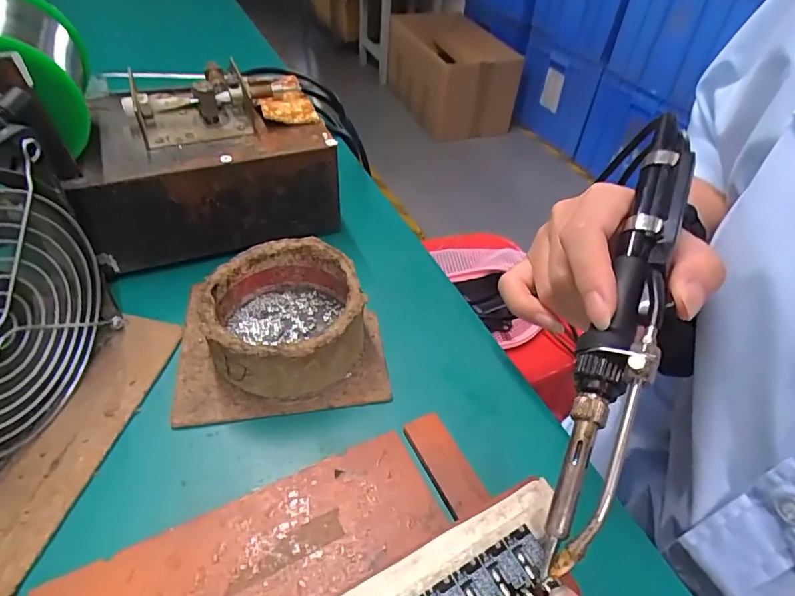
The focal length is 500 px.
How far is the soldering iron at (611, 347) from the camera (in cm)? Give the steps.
Edges: (647, 124), (581, 559)
Physical size across the line of sight ~ 17.3 cm
Size in the image = sqrt((647 - 581)**2 + (559 - 124)**2) = 440 px
Distance = focal length * physical size / size in the image = 500 * 17.3 / 440 = 19.7 cm
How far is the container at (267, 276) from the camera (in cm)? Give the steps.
Edges: (197, 312), (364, 312)
Physical size across the line of sight ~ 9.0 cm
Size in the image = 364 - 197 = 167 px
Distance = focal length * physical size / size in the image = 500 * 9.0 / 167 = 26.9 cm
